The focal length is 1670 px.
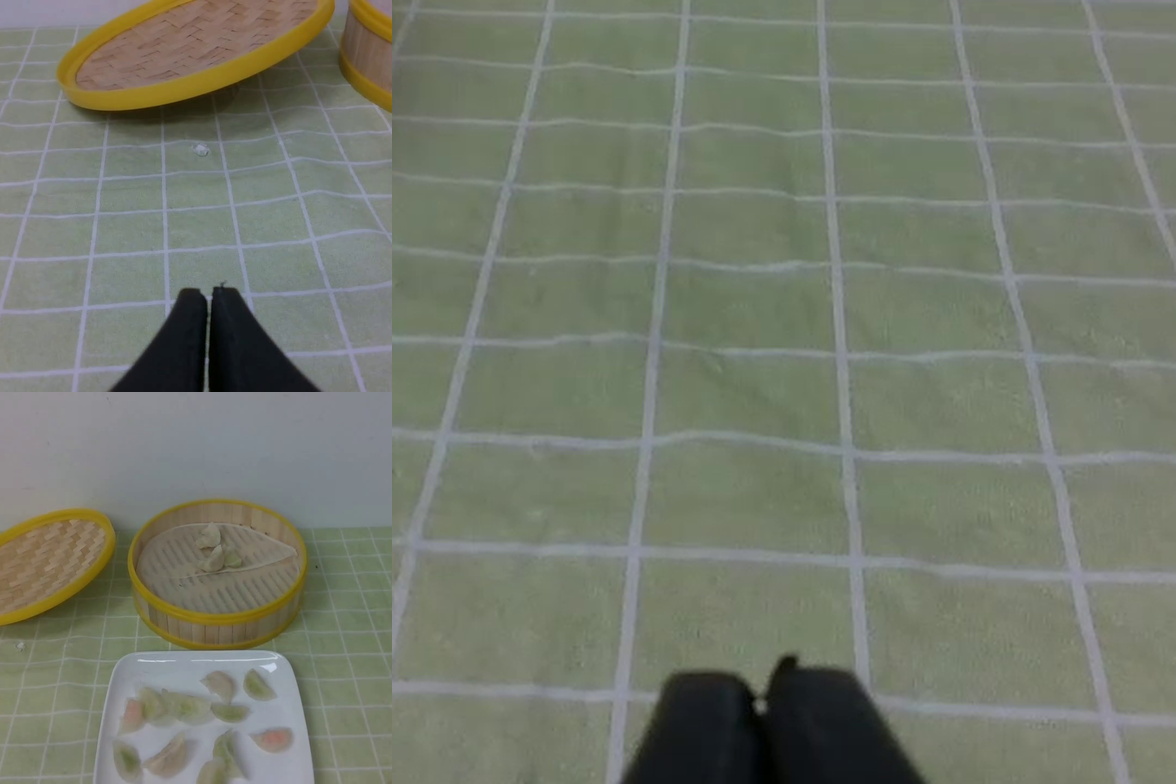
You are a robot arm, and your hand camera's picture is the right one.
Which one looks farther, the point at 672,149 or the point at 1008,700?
the point at 672,149

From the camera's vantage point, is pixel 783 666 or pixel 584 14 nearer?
pixel 783 666

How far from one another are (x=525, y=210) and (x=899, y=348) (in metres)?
0.120

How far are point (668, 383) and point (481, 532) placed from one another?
7.0 centimetres

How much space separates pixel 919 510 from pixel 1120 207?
15.9 centimetres

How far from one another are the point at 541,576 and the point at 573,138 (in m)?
0.200

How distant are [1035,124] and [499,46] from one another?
0.181m

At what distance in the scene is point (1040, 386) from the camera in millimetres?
420

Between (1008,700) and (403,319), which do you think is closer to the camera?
(1008,700)

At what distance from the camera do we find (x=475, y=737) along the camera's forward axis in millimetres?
315

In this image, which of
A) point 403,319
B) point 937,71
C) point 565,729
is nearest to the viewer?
point 565,729

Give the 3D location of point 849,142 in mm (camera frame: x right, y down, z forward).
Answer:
(20, -78, 520)

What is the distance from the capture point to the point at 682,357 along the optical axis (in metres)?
0.420

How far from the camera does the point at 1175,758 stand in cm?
32.4

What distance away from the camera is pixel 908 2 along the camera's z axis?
2.004ft

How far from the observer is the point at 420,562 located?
353 mm

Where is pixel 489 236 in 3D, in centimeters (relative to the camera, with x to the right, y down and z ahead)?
(-8.3, -4.4, 46.2)

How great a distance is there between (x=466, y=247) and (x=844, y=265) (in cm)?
10.4

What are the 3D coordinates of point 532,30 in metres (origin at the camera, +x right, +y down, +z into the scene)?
(-0.087, -0.126, 0.575)

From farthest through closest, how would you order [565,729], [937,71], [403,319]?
[937,71] > [403,319] > [565,729]

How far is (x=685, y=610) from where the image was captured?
1.135 ft

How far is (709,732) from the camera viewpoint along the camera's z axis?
0.340ft

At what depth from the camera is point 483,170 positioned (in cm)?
49.2
